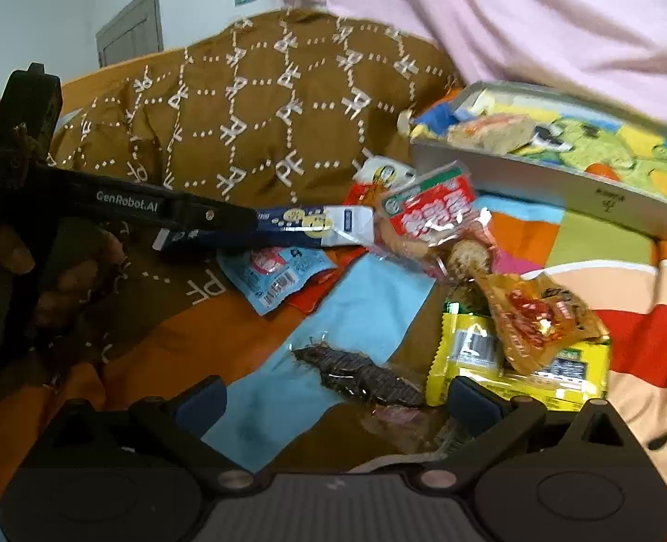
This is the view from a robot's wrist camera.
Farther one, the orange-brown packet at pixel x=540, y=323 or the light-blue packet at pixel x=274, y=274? The light-blue packet.
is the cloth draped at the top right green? No, the cloth at the top right is pink.
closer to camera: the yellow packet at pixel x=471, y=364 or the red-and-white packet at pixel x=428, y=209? The yellow packet.
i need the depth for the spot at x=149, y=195 14.3 cm.
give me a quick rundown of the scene A bunch of small snack-like packets is lying on a multicolored patterned cloth, with a metal-sided tray or tin behind them at the right. Brown patterned fabric and a pink cloth are in the background. Black gripper jaws show at the bottom, and a hand with a black device labeled GenRobot.AI is at the left.
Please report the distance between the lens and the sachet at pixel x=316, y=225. 24.5 cm.
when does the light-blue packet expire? Can't tell, no expiry date is readable on it in this photo.
